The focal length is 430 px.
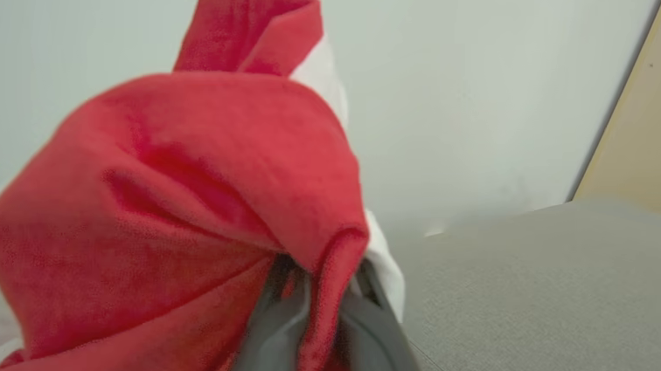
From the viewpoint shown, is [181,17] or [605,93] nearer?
[181,17]

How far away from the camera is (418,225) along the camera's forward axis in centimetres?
109.5

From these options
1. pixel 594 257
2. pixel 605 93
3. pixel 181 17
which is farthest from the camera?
pixel 605 93

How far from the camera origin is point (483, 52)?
0.99 metres

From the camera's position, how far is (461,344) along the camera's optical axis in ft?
1.78

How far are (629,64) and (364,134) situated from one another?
111.9 centimetres

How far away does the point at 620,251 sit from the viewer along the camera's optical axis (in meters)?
0.85

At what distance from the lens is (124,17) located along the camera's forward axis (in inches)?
21.16

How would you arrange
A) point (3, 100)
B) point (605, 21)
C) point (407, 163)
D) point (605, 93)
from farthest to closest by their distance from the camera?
point (605, 93) > point (605, 21) > point (407, 163) > point (3, 100)

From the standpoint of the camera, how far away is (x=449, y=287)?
25.49 inches

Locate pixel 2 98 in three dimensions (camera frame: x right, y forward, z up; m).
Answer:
(-0.391, 0.487, 0.105)

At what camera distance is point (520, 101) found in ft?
3.77

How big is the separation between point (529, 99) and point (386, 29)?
1.857ft

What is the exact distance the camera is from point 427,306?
608 mm

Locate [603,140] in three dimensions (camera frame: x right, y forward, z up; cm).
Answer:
(88.4, 141.6, 14.4)

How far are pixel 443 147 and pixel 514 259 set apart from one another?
1.191ft

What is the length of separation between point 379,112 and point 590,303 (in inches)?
19.52

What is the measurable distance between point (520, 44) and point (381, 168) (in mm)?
472

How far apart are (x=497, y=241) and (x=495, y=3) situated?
51.6cm

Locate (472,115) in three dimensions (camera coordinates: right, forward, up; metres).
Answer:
(0.341, 1.052, 0.168)

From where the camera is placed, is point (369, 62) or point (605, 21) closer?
point (369, 62)

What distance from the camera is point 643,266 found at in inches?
31.45

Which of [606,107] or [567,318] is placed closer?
[567,318]
